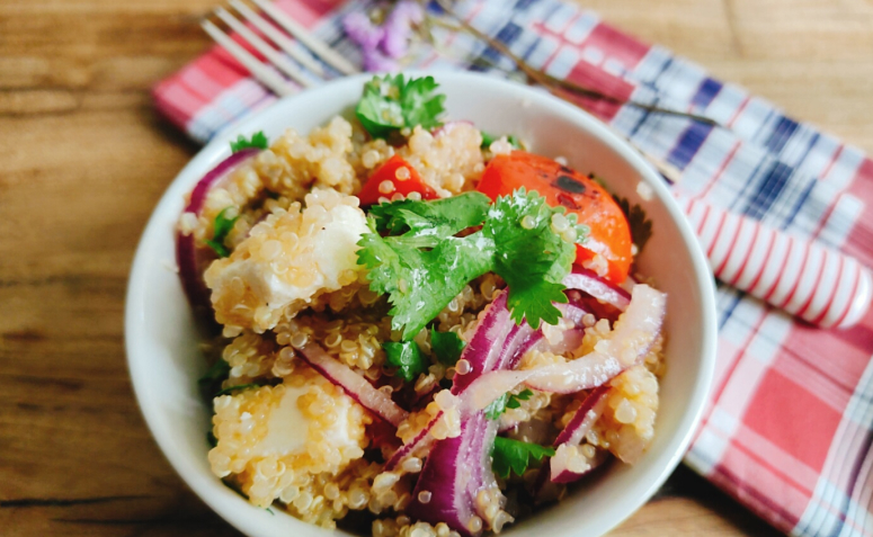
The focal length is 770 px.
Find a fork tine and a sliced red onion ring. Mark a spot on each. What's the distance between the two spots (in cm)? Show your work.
Fork tine: at (264, 47), depth ≈ 23.8 cm
Sliced red onion ring: at (586, 366), depth ≈ 14.5 cm
Difference across the image ≈ 11.8 cm
Depth difference = 23.8 - 14.5 = 9.3 cm
Distance = √(difference across the image² + depth difference²) = √(11.8² + 9.3²) = 15.0 cm
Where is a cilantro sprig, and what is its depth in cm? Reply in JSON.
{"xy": [463, 259], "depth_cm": 14.5}
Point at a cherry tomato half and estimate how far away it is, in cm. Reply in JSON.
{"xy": [569, 198], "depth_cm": 16.1}
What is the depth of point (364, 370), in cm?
14.2
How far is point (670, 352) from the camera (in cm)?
16.2
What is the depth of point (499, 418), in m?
0.146
